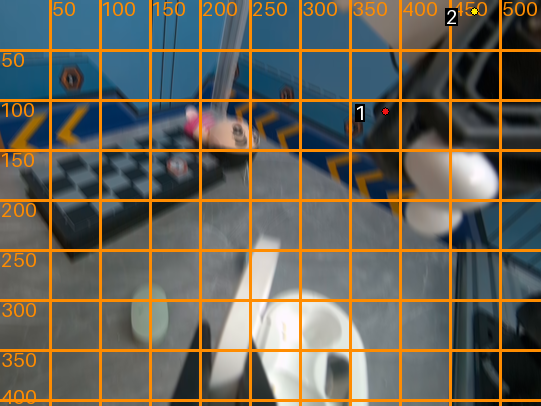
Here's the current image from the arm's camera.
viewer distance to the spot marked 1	96 mm.
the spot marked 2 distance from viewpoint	102 mm.
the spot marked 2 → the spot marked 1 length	46 mm.
